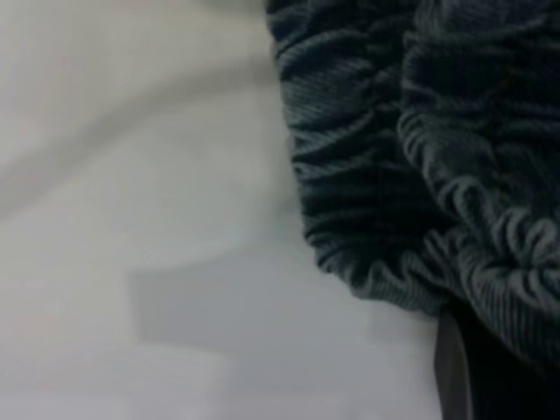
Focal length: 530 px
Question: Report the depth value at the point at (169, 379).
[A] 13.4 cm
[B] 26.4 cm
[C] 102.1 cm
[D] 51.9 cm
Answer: A

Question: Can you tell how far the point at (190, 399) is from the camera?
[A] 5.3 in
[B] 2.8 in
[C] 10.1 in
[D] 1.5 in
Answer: A

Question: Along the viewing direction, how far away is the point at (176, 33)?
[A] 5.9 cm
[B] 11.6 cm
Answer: B

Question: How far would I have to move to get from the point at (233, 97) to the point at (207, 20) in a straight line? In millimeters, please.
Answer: 17 mm.

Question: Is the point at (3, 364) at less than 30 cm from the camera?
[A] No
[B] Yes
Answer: B

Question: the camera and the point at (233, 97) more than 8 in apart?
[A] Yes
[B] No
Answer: B

